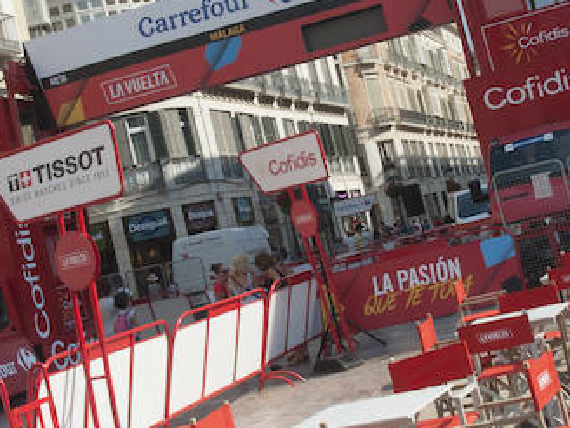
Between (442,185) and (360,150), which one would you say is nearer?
(360,150)

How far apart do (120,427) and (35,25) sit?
31.8 meters

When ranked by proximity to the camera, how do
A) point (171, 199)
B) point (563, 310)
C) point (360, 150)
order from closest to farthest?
point (563, 310), point (171, 199), point (360, 150)

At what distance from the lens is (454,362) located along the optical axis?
23.0ft

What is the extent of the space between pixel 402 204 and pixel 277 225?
328 inches

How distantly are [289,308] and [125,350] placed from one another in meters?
4.69

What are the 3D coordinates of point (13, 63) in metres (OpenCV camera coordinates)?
(-4.02, -2.23, 17.41)

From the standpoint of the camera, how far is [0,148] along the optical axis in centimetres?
1724

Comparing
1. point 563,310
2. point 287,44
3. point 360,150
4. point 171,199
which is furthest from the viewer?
point 360,150

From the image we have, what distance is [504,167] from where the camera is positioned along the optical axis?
53.6 ft

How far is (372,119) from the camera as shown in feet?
216

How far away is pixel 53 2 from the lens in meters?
45.9

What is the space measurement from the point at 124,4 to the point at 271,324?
34041 mm

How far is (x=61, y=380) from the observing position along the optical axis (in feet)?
31.9

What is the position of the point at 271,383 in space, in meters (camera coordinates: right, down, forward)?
(-0.16, 2.11, 15.06)

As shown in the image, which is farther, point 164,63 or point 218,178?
point 218,178

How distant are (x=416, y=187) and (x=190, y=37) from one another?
34.6 m

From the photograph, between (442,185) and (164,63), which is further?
(442,185)

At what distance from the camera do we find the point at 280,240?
49.0m

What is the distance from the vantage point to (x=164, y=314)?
26.2 meters

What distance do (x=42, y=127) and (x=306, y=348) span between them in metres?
5.08

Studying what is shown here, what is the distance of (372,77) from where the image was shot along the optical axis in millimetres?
66272

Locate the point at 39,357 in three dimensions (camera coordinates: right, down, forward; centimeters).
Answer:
(-349, 202, 1707)
